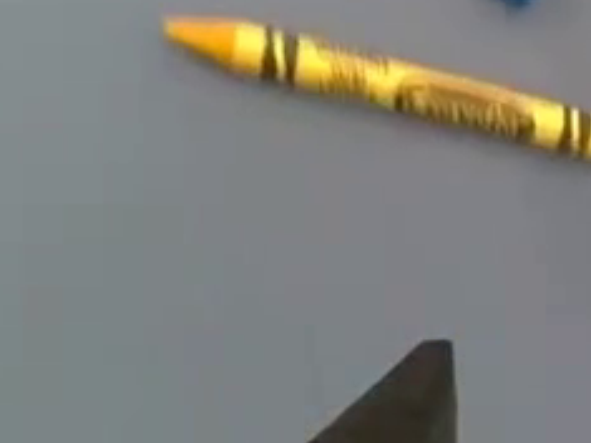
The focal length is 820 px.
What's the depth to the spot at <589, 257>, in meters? Maybe 0.167 m.
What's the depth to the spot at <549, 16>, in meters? Maybe 0.169 m.
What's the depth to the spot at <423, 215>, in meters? Maybe 0.166 m.
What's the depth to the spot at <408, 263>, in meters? Maybe 0.165 m.
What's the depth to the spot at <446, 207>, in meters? Maybe 0.166 m.
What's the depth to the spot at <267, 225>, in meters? Maybe 0.164 m.
